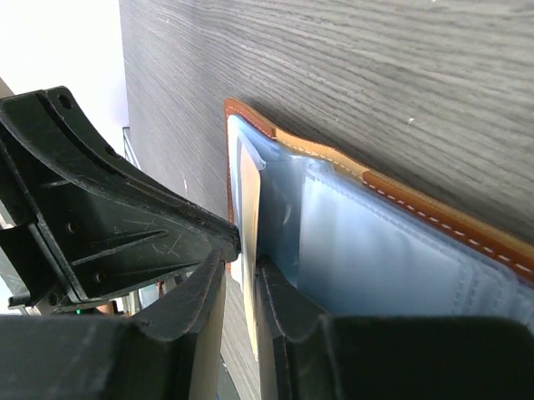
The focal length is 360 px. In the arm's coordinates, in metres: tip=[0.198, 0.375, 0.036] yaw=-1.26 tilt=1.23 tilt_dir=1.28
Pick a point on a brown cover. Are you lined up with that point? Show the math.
Brown cover: pixel (484, 239)
Where the gripper would land if lowered straight down: (282, 252)
Gap right in the picture ≈ 0.084 m
Gap up in the picture ≈ 0.037 m
Picture right, in the arm's axes = (cos(yaw), sin(yaw)) = (cos(-1.26), sin(-1.26)) = (0.306, -0.952)
Picture up, in the arm's axes = (-sin(yaw), cos(yaw)) = (0.952, 0.306)
Move = gap right · picture right + gap up · picture up = 0.084 · (0.306, -0.952) + 0.037 · (0.952, 0.306) = (0.061, -0.069) m
New position = tip + move = (0.198, 0.375) + (0.061, -0.069) = (0.259, 0.306) m
Length of the move = √(0.061² + (-0.069)²) = 0.092 m
Lined up (within 0.02 m)? 0.092 ≥ 0.02, so no
